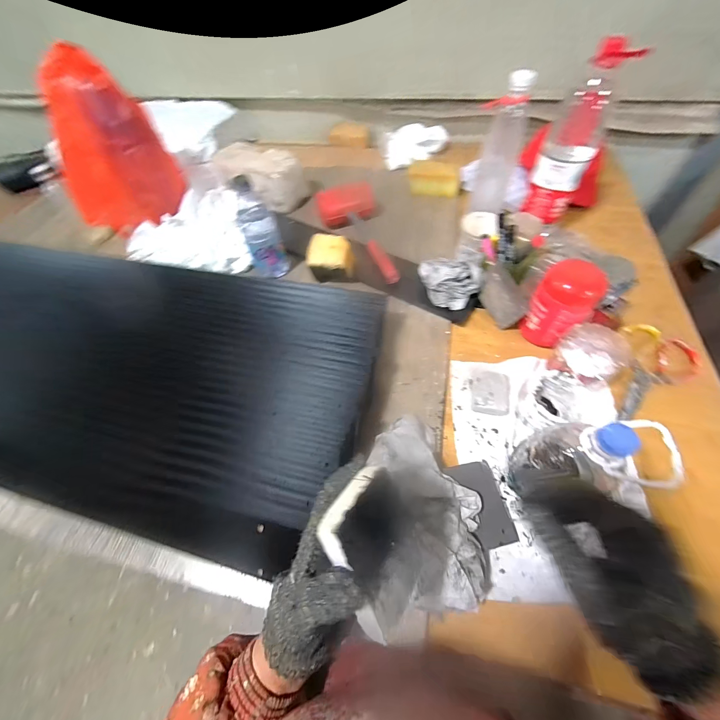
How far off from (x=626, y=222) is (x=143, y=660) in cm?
193.0

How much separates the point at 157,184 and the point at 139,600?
1373mm

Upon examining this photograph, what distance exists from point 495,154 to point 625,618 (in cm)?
68.9

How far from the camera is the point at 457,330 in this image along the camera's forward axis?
0.57 metres

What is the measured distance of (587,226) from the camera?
747 mm

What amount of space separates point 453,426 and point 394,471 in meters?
0.14

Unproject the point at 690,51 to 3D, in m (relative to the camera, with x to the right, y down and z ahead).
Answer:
(0.814, -0.759, 0.747)

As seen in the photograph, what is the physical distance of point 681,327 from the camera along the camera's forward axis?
0.55 meters

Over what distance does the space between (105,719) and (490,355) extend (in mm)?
1616

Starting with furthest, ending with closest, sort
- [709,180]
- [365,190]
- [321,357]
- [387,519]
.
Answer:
[709,180], [365,190], [321,357], [387,519]

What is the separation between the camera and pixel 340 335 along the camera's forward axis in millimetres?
464

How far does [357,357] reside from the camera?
17.53 inches

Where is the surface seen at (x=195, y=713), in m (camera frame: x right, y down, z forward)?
(-0.121, 0.261, 0.224)

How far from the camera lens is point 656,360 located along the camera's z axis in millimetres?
507

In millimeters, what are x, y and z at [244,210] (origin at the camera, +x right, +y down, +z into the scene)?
(-213, -274, 558)

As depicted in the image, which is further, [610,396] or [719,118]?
[719,118]

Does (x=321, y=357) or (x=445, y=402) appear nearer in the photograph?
(x=321, y=357)

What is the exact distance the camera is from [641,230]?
68.9 cm

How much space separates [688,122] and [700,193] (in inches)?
9.45

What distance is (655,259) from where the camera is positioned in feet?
2.05

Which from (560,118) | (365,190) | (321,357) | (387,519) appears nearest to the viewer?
(387,519)

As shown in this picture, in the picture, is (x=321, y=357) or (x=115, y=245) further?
(x=115, y=245)

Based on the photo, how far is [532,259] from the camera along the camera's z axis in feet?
1.81
